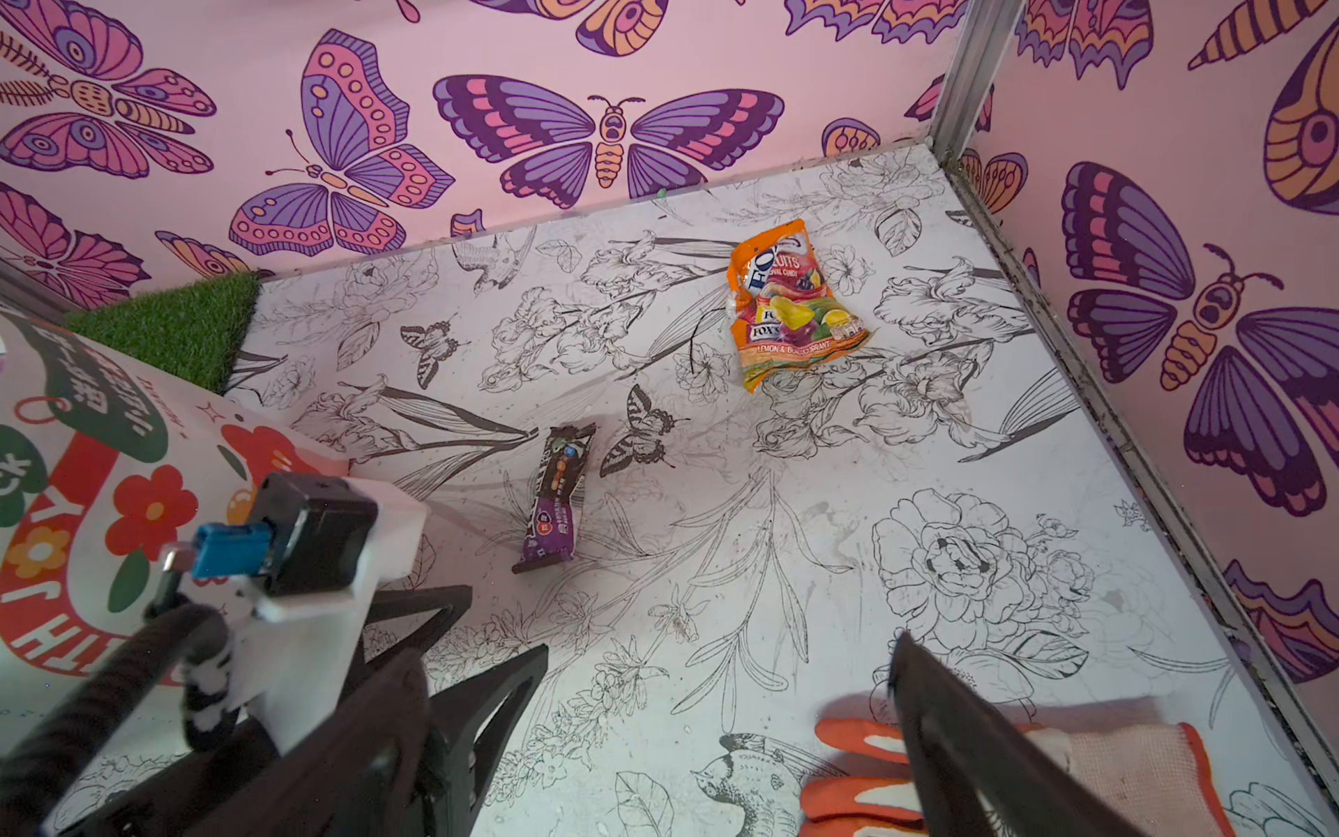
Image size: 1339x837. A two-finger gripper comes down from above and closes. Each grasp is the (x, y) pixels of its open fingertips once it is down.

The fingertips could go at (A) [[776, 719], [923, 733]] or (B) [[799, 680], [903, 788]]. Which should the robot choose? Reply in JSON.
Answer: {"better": "A", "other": "blocked"}

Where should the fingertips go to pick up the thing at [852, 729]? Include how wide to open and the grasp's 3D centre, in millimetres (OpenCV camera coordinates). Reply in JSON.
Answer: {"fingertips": [[787, 730], [911, 732]], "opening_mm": 75, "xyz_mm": [122, 190, 299]}

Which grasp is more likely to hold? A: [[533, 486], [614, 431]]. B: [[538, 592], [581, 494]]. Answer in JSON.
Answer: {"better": "A", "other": "slips"}

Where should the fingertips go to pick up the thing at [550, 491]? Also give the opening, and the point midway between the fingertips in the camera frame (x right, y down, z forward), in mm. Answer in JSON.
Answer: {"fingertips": [[527, 448], [603, 496]], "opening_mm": 89, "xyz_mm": [-83, 50, 414]}

